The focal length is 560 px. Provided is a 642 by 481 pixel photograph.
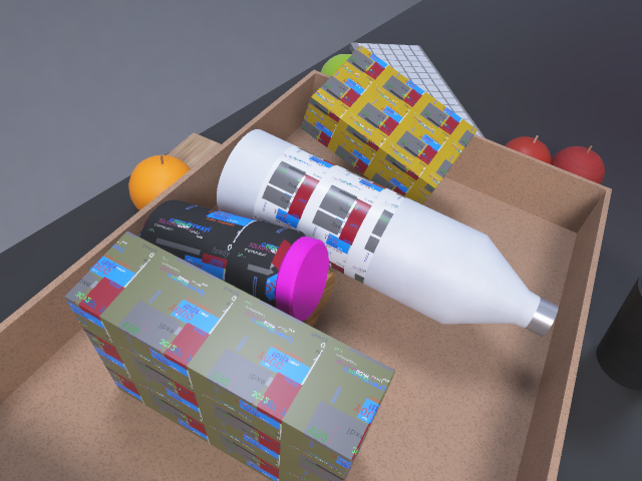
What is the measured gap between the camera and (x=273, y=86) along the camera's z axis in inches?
89.59

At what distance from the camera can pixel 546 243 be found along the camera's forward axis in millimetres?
683

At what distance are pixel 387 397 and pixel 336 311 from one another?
101mm

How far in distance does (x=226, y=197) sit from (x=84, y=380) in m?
0.20

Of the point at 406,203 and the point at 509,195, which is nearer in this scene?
the point at 406,203

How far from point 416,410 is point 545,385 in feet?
0.41

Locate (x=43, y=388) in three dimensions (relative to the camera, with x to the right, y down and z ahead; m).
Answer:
(-0.226, 0.120, 0.456)

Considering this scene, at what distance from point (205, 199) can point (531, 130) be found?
53.9cm

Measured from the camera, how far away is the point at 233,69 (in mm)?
2321

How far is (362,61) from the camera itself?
614 millimetres

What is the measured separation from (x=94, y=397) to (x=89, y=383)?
14 millimetres

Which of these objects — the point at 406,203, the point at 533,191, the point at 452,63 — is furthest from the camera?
the point at 452,63

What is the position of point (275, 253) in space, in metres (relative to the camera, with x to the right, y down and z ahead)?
(-0.033, 0.009, 0.409)

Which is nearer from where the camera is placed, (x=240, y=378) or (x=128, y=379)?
(x=240, y=378)

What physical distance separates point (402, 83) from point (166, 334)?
1.332 ft

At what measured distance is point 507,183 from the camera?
710 mm

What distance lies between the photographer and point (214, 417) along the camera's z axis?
376 mm

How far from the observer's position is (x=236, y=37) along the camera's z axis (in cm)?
252.2

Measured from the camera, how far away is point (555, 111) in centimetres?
92.9

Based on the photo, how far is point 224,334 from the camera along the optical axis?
335 millimetres

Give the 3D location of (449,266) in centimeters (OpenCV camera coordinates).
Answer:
(10.5, 2.1, 45.7)

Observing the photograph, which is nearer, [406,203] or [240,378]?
[240,378]

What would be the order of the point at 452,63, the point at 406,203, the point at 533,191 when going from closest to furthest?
the point at 406,203 → the point at 533,191 → the point at 452,63
